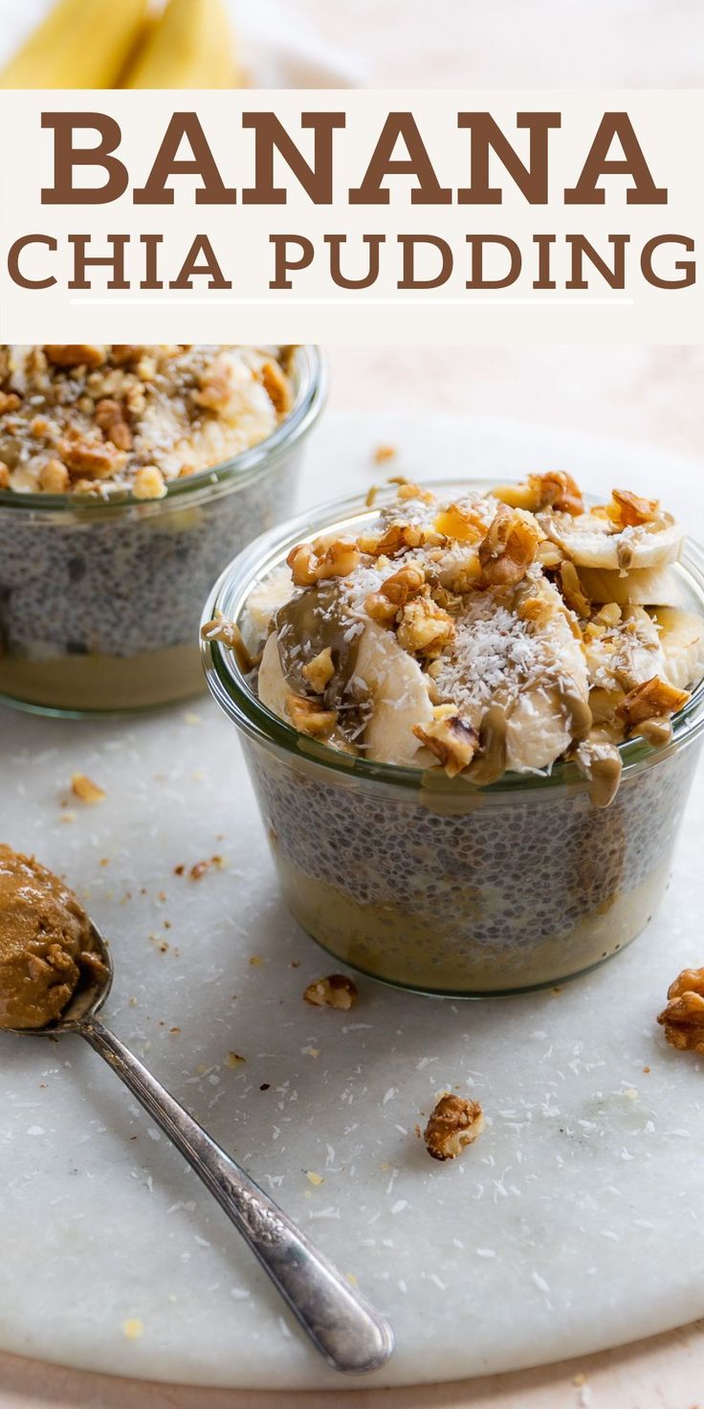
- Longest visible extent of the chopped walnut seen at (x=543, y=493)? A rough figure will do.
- 0.02 meters
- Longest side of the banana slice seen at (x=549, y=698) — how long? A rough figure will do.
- 0.03 meters
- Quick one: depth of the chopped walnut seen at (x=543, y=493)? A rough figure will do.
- 0.44 meters
